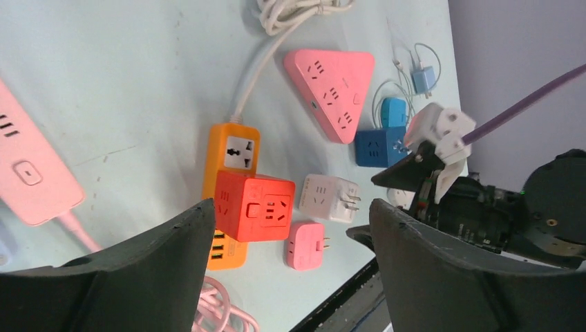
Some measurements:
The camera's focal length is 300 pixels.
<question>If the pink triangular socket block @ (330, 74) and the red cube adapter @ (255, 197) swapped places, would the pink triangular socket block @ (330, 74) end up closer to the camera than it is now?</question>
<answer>yes</answer>
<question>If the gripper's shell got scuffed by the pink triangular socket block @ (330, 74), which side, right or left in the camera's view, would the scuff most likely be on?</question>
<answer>right</answer>
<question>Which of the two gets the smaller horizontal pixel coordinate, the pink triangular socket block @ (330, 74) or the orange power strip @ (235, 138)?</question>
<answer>the orange power strip</answer>
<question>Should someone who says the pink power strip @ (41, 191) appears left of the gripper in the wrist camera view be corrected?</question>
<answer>no</answer>
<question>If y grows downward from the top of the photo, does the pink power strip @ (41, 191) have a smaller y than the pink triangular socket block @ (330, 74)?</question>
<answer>no</answer>
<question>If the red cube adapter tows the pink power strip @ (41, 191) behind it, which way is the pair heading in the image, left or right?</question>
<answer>right</answer>
